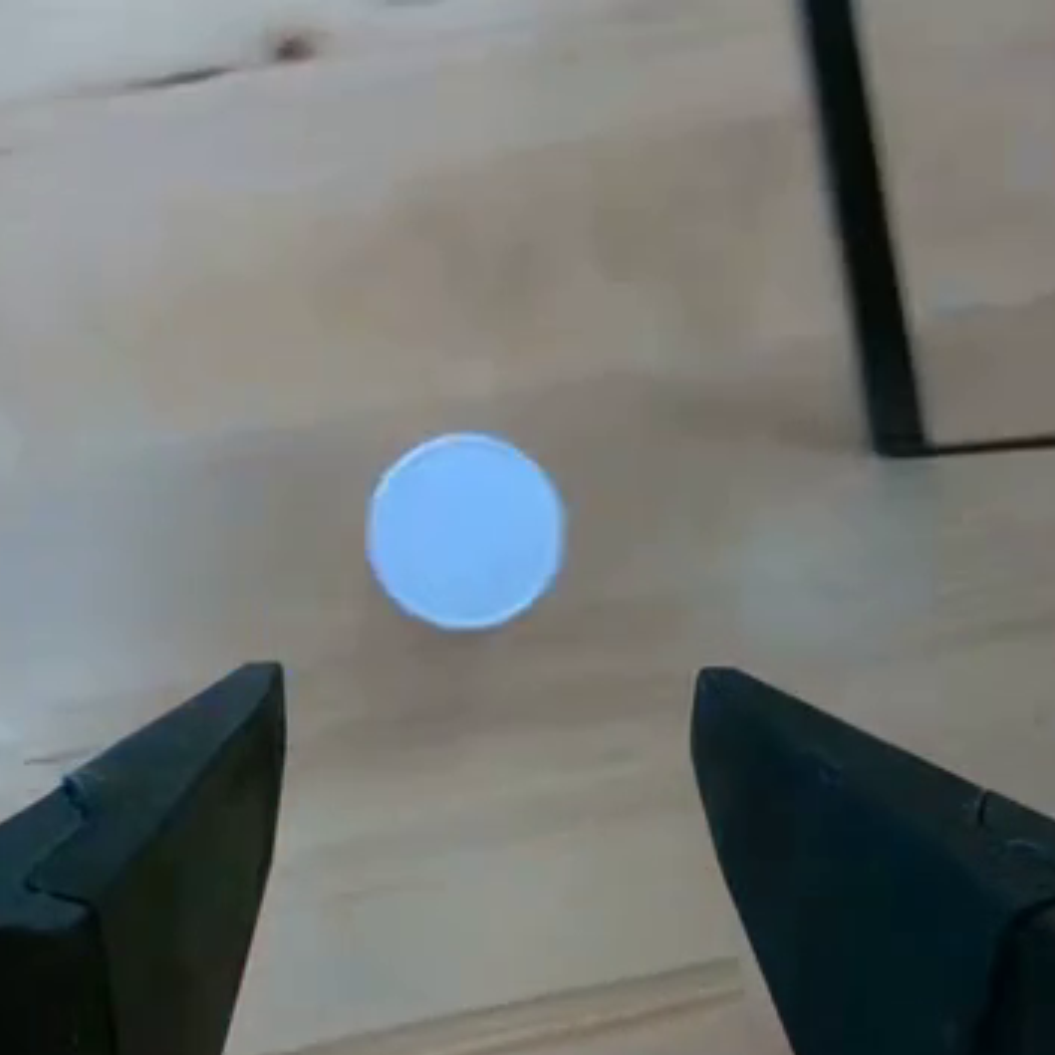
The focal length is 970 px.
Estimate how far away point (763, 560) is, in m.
0.199
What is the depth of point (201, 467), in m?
0.193
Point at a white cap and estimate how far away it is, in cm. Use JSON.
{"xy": [467, 512], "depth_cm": 13.2}
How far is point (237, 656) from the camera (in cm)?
19.5
